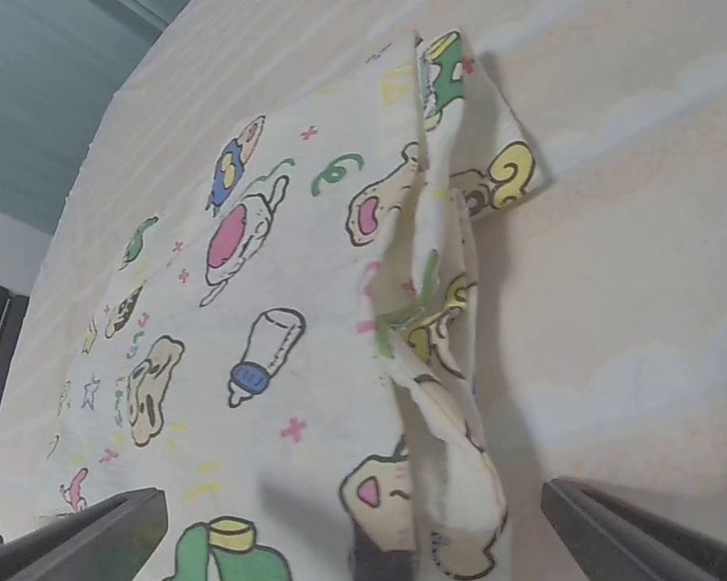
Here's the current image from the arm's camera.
The z-distance from the camera to point (446,422) is 3.5 in.
The image puts point (9,290) at a depth of 72.5 in.
Subtracting the depth of point (402,474) from that of point (483,418) gives 0.9 in.
The depth of point (544,429) is 3.9 in.
Point (40,70) is at a depth of 51.9 in.
Point (609,351) sits 3.8 in from the camera.
The vector from point (446,422) to point (9,290) has a length of 104.5 in.
